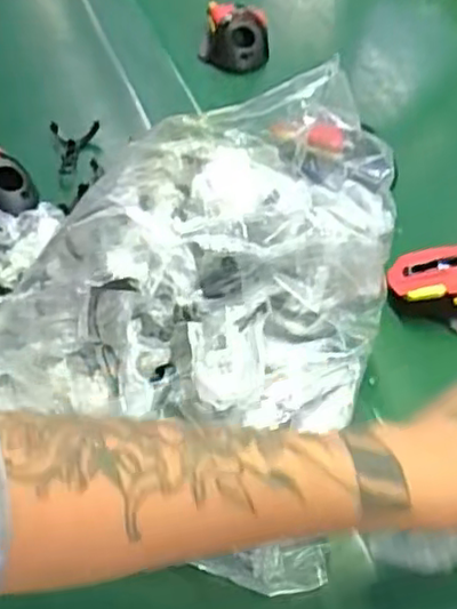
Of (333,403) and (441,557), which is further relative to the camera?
(333,403)

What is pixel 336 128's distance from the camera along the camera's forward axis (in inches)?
18.88

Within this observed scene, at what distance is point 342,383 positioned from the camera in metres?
0.473

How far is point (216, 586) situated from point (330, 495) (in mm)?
130

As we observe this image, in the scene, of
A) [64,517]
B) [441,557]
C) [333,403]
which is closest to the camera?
[64,517]

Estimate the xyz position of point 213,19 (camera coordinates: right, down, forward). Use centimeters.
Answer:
(-2.0, -28.6, 82.3)

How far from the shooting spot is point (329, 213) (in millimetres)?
501

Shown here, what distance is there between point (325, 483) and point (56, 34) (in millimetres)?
721

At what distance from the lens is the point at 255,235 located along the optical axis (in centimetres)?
47.8

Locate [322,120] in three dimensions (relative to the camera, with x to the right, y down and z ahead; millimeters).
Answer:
(54, -105, 471)

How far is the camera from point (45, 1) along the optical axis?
0.942 metres

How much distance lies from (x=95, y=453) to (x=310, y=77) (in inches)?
10.20

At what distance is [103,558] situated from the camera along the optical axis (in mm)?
325

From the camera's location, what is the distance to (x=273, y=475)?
335mm

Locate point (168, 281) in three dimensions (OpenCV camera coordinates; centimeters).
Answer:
(-4.0, -1.3, 49.2)

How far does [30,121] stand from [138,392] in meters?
0.616

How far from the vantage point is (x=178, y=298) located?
0.500 m

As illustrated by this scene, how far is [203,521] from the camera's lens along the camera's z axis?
12.92 inches

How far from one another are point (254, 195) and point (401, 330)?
167 mm

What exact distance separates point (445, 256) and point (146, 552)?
1.201ft

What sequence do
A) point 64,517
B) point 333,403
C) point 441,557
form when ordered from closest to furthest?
point 64,517 < point 441,557 < point 333,403

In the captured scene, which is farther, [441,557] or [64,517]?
[441,557]

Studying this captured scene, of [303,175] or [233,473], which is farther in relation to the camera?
[303,175]
